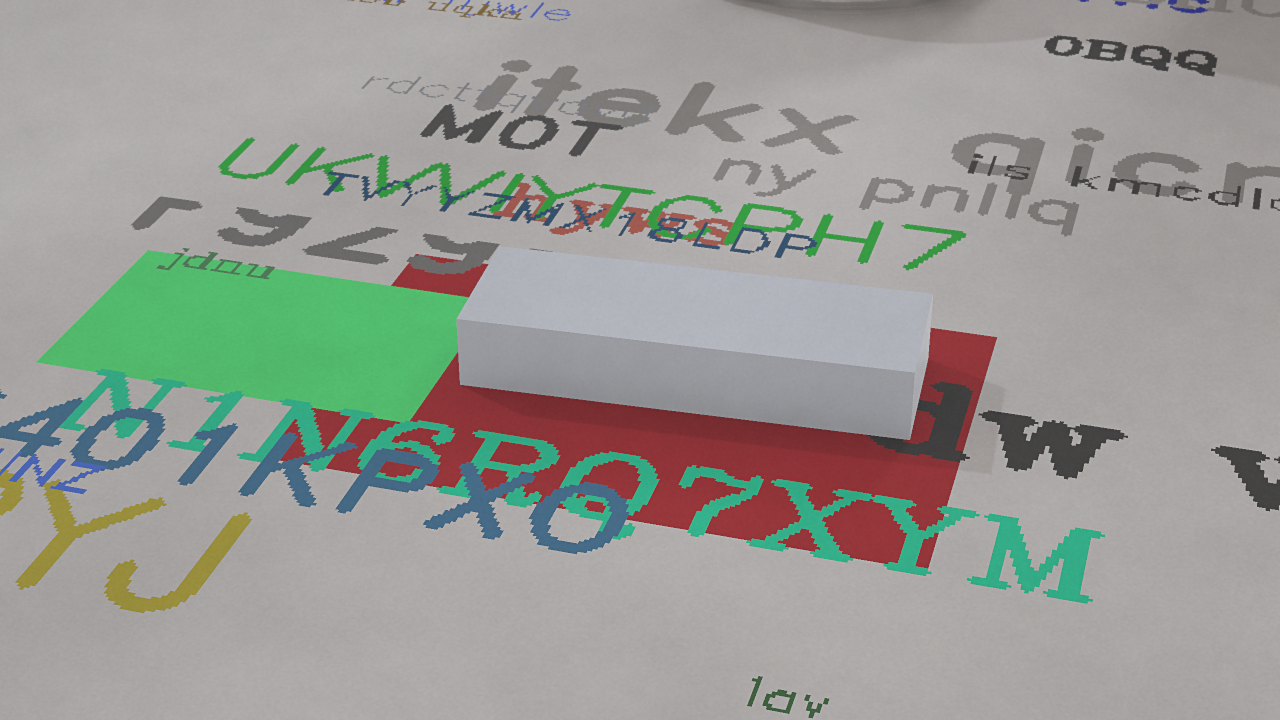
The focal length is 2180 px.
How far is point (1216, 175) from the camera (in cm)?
49.7
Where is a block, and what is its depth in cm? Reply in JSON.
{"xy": [697, 341], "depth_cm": 40.7}
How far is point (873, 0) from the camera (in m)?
0.574
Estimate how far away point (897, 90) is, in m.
0.536
